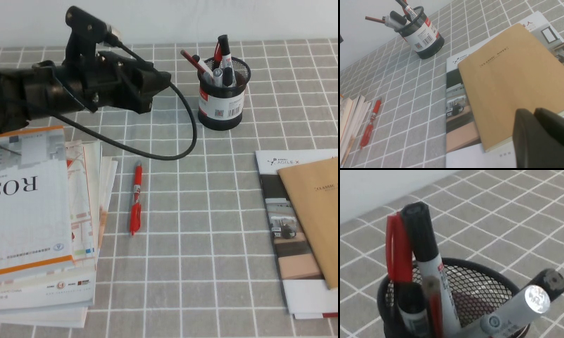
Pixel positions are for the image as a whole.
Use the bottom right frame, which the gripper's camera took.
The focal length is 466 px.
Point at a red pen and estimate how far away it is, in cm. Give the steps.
Location: (398, 255)
Opposite edges: (387, 267), (412, 267)
Size in pixels = 412 − 387 = 25 px
True size ≈ 1.5 cm
Depth = focal length × true size / size in pixels = 466 × 1.5 / 25 = 28.0 cm
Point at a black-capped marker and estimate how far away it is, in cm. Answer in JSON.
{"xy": [425, 259], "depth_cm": 27.1}
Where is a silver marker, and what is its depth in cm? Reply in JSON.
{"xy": [514, 314], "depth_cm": 22.5}
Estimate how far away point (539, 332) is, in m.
0.412
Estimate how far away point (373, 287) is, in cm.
43.7
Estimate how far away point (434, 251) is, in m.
0.270
